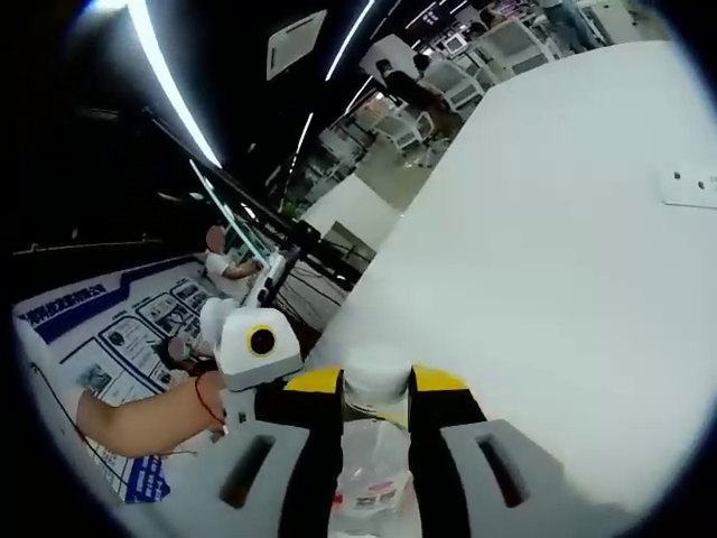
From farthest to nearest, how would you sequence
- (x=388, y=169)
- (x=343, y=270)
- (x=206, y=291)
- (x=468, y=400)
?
(x=388, y=169) → (x=206, y=291) → (x=343, y=270) → (x=468, y=400)

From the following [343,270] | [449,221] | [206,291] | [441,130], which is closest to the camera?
[449,221]

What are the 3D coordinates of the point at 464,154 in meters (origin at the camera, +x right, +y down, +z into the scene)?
(0.196, -0.227, 0.440)

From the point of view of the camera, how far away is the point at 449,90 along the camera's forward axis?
2.027 meters

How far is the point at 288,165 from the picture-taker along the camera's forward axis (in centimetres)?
504.7

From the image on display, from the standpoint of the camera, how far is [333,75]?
14.327ft

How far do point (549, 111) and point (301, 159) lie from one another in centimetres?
562.6

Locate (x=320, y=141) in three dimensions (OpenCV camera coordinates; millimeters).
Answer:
(-1206, -2830, 5043)

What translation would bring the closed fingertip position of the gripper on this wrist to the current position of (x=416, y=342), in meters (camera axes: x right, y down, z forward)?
(0.037, 0.034, 0.117)

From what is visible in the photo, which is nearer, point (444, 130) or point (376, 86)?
point (444, 130)

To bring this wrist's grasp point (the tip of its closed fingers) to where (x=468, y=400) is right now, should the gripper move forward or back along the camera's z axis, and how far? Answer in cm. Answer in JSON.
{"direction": "back", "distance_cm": 5.5}

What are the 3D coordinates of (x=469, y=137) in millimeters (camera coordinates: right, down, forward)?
(230, -290, 467)

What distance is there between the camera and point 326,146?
5100mm

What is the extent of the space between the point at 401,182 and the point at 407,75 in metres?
1.641

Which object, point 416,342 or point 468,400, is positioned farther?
point 416,342

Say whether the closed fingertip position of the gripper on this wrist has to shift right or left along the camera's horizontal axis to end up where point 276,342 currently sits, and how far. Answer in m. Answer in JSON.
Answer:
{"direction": "left", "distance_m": 0.089}

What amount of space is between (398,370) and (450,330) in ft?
0.454

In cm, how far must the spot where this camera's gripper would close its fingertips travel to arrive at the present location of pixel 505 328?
10.9

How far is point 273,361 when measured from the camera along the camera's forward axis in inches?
6.74

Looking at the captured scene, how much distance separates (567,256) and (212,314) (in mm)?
312

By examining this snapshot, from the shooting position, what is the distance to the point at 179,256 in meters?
3.915

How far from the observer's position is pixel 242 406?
0.139 m

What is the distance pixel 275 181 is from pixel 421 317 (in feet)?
18.694

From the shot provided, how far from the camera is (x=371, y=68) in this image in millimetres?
4279

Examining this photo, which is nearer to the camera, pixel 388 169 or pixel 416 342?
pixel 416 342

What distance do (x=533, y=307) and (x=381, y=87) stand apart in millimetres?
6043

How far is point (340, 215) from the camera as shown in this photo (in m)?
1.853
